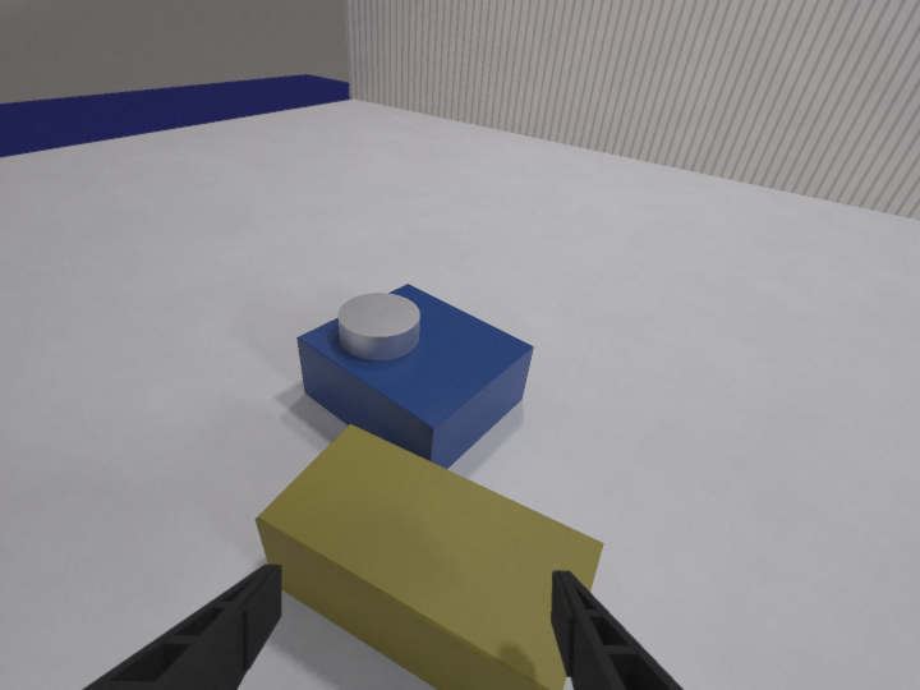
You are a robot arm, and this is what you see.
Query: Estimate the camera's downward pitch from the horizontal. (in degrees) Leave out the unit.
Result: 36
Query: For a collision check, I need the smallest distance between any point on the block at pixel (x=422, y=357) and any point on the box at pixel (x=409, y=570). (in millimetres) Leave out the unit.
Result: 19
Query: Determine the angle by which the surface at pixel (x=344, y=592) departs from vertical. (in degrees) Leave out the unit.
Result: 0
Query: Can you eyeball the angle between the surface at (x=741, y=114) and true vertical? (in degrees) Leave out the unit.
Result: 0
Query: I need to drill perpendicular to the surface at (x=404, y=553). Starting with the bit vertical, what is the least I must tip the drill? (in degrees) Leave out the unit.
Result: 0
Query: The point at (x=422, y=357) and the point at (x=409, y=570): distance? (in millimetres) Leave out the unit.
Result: 110
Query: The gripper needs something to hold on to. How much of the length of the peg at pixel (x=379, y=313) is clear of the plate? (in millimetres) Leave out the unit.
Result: 14
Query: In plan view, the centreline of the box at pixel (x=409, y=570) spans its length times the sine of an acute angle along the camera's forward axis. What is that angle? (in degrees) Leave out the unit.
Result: 27
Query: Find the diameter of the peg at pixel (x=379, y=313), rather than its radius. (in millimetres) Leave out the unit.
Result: 40
